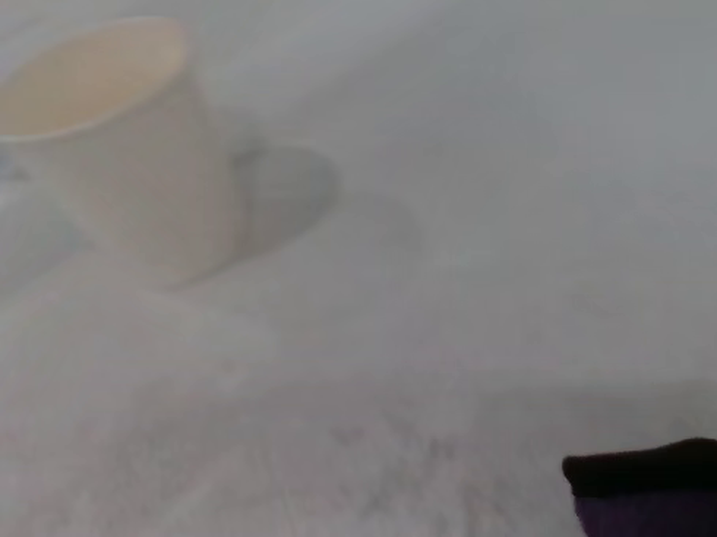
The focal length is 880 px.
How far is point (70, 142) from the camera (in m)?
0.290
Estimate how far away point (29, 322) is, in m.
0.356
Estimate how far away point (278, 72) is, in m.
0.445
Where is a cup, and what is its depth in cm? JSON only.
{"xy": [106, 122], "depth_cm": 28.9}
